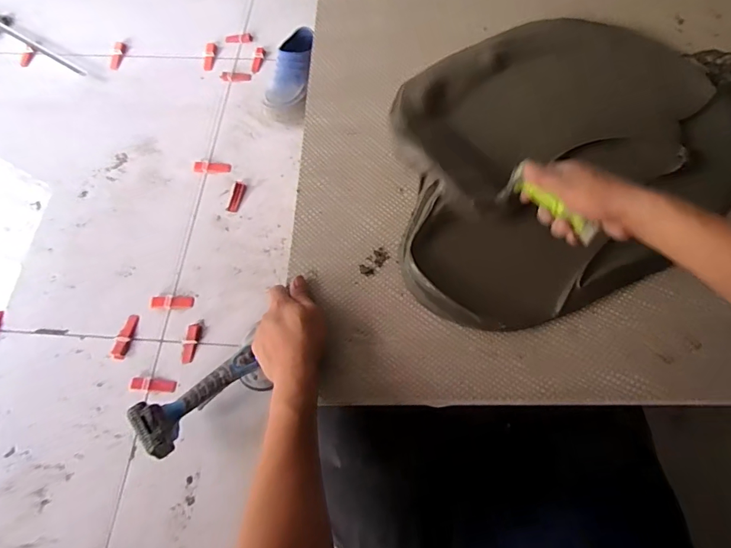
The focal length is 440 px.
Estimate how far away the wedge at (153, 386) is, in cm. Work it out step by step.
Edges: (130, 383), (176, 386)
Real size ~ 9.2 cm
Size in pixels = sqrt((176 - 130)**2 + (386 - 383)**2) = 46 px
Distance = focal length * real size / size in pixels = 440 * 9.2 / 46 = 88.0 cm
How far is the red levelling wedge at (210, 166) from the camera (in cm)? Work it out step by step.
Edges: (192, 167), (231, 168)
Real size ~ 9.3 cm
Size in pixels = sqrt((231 - 192)**2 + (168 - 167)**2) = 39 px
Distance = focal length * real size / size in pixels = 440 * 9.3 / 39 = 104.9 cm
